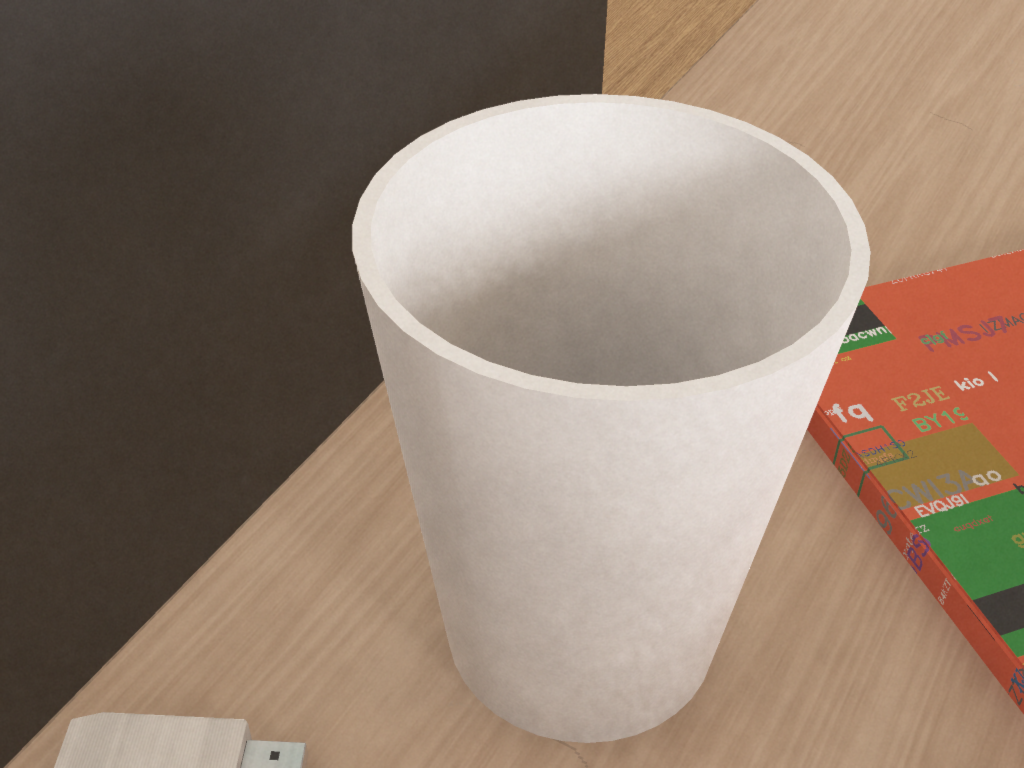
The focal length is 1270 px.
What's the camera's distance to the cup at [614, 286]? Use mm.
261
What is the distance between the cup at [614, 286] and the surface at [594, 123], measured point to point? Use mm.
36
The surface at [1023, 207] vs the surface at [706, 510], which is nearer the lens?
surface at [706, 510]
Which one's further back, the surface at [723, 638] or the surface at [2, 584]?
surface at [2, 584]
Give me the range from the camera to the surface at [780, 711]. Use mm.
267
